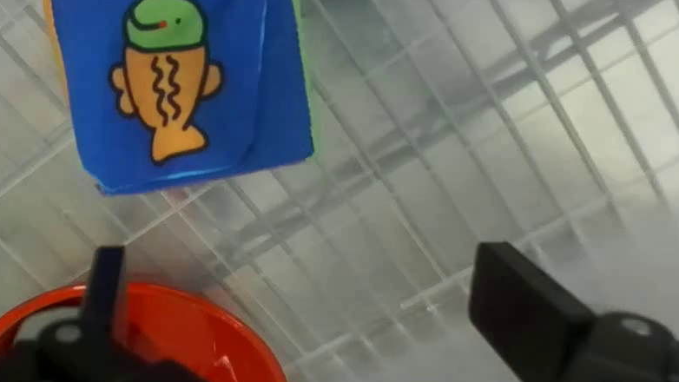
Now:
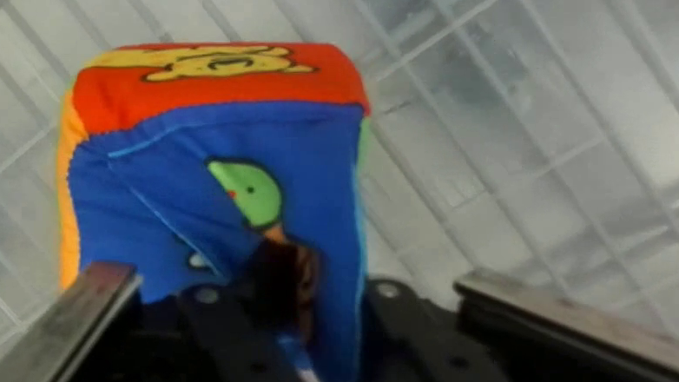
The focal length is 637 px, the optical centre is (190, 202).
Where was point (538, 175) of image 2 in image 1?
[396, 60]
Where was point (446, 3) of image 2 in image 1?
out of view
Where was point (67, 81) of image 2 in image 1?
out of view
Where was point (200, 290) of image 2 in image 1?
moved
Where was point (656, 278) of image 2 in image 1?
[479, 137]
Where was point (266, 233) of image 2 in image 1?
moved
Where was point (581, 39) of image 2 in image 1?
out of view
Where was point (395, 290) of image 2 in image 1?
on the gripper
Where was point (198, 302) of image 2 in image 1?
on the gripper
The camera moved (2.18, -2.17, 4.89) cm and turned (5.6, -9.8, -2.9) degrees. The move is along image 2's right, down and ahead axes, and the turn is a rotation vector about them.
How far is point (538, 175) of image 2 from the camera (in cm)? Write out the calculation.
Match in image 1: (396, 60)
Lens distortion: small
Without the rotation = (396, 60) rotated by (-5.6, 9.8, 2.9) degrees = (526, 130)
Disparity in y = 130 - 175 = -45 px
Pixels from centre = 130 - 202 = -72 px
Depth = (focal length * move down - pixels from centre * move ahead) / disparity = (637 * (-2.17) - (-72) * 4.89) / (-45) = (-1382.29 - (-352.08)) / (-45) = -1030.21 / (-45) = 22.9 cm
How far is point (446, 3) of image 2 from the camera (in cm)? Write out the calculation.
Match in image 1: out of view, so can't triangulate
Depth: about 21.0 cm
